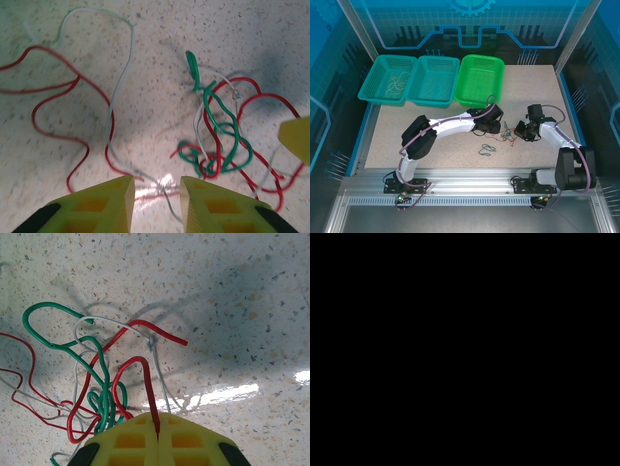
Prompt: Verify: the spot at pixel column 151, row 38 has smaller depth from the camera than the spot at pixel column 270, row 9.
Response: Yep

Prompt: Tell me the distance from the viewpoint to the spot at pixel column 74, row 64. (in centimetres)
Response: Approximately 13.5 centimeters

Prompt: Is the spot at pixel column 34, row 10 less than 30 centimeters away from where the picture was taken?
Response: Yep

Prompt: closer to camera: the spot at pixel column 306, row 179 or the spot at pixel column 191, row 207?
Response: The spot at pixel column 191, row 207

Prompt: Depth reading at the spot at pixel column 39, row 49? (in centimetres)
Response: Approximately 12.8 centimeters

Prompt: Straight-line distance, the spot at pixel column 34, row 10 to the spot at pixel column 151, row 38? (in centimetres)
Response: Approximately 8.3 centimeters

